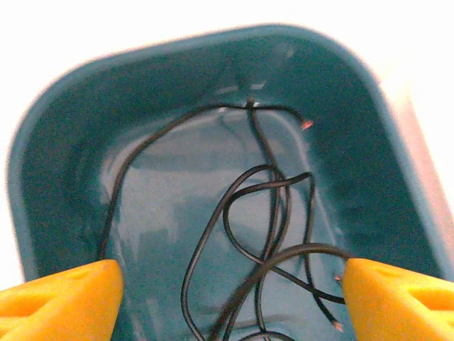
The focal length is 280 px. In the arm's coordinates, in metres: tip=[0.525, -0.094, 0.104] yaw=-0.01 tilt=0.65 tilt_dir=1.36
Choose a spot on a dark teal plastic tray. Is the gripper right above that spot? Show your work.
Dark teal plastic tray: pixel (78, 133)
Where the gripper would land: (213, 251)
Offset right in the image ≈ -0.068 m
Offset up in the image ≈ 0.059 m
Image right, in the arm's axes = (cos(yaw), sin(yaw)) = (cos(-0.01), sin(-0.01)) = (1.000, -0.010)
Image up, in the arm's axes = (-sin(yaw), cos(yaw)) = (0.010, 1.000)
Move = offset right × image right + offset up × image up = -0.068 × (1.000, -0.010) + 0.059 × (0.010, 1.000) = (-0.067, 0.060) m
New position = tip + move = (0.525, -0.094) + (-0.067, 0.060) = (0.458, -0.034) m
Distance to move = √((-0.067)² + 0.060²) = 0.090 m
Lined up (within 0.02 m)? 0.090 ≥ 0.02, so no
